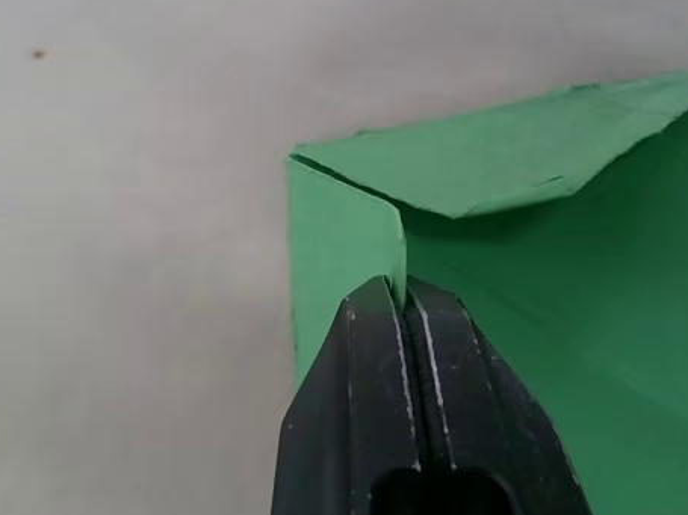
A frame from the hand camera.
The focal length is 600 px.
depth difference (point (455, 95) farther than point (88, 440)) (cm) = 3.7
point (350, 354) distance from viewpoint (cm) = 6.8
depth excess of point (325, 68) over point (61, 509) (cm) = 5.7
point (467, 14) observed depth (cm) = 18.5
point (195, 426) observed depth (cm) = 12.8
